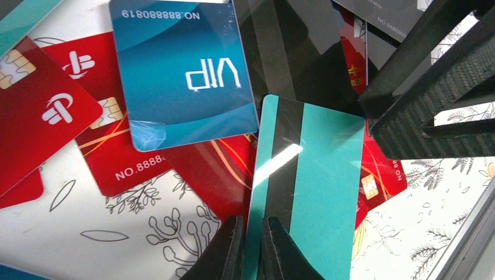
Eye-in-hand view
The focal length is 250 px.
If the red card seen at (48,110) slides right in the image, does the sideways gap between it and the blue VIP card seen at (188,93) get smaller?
yes

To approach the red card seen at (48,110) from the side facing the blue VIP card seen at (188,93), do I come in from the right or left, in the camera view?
right

